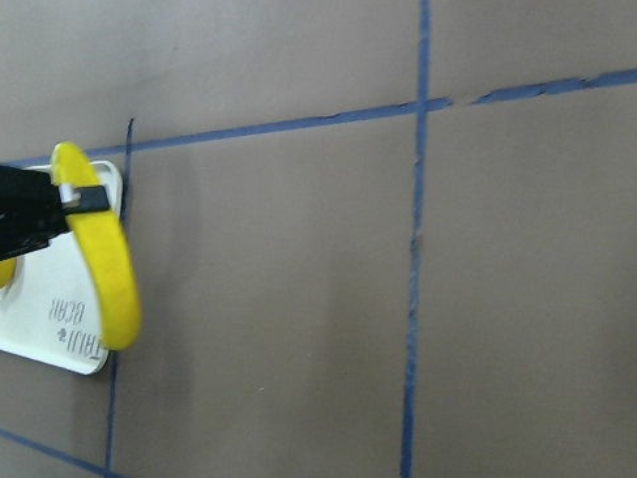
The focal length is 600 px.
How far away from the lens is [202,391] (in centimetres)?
64.4

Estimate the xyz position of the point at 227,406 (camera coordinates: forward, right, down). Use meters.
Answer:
(0.621, -0.093, 0.173)

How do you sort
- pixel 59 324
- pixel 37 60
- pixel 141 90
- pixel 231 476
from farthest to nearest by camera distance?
pixel 37 60 > pixel 59 324 > pixel 141 90 > pixel 231 476

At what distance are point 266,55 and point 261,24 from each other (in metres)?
0.04

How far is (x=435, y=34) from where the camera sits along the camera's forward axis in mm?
511

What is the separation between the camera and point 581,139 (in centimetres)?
43.8

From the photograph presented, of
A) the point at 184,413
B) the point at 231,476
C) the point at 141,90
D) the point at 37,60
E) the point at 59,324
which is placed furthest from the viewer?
the point at 37,60

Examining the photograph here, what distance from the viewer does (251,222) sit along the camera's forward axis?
0.62m

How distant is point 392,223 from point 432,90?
0.12 metres

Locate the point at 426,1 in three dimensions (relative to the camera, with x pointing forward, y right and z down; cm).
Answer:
(51.8, 9.2, -20.3)

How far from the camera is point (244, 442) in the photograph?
60.4cm

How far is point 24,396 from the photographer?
0.85 m

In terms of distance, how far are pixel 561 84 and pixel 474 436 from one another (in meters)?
0.27

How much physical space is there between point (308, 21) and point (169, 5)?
22.3 centimetres

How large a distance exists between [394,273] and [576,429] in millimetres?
180

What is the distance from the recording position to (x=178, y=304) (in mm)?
676

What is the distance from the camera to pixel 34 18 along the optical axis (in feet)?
2.98

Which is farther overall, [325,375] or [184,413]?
[184,413]

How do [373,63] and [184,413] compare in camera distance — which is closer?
[373,63]

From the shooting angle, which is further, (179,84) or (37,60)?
(37,60)

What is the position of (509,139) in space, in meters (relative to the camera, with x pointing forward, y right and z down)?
(0.468, 0.147, -0.077)

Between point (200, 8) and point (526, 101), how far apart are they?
403 millimetres

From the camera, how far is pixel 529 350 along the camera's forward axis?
44.9 cm
